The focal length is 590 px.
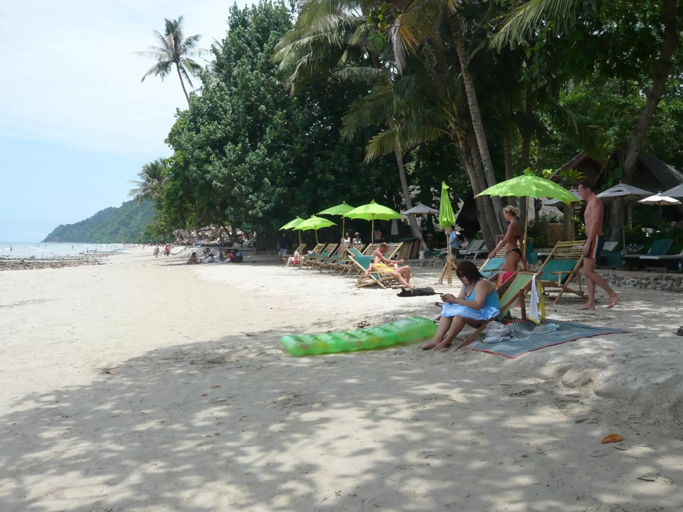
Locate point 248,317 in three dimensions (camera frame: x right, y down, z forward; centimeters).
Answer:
(-138, 90, 866)

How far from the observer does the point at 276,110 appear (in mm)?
25953

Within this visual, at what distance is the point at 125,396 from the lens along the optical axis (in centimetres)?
460

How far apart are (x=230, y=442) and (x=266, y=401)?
0.82m

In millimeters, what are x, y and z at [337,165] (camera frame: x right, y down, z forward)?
(-175, -3740, 24344)

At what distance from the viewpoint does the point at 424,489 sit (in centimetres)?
267

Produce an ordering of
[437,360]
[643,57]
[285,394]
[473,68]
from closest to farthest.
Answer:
[285,394] < [437,360] < [643,57] < [473,68]

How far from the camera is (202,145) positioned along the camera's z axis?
25.6m

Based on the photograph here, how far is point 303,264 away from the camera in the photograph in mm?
20219

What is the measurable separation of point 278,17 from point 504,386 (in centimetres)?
2620

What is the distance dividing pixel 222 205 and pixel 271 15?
9.14 meters

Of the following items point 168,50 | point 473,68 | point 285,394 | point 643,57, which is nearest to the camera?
point 285,394

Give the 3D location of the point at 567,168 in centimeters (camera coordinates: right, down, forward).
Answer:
(790, -304, 2053)

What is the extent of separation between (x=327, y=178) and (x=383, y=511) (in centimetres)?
2216

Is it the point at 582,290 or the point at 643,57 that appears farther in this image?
the point at 643,57

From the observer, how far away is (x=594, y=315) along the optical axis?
718cm

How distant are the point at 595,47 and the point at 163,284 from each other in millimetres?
11791

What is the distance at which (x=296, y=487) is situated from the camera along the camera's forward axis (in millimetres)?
2783

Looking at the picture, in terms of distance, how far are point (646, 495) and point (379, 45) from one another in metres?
17.7

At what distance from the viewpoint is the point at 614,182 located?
18375mm

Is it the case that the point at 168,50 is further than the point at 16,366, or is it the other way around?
the point at 168,50

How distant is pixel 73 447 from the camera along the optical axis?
138 inches

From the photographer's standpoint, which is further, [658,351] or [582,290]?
[582,290]
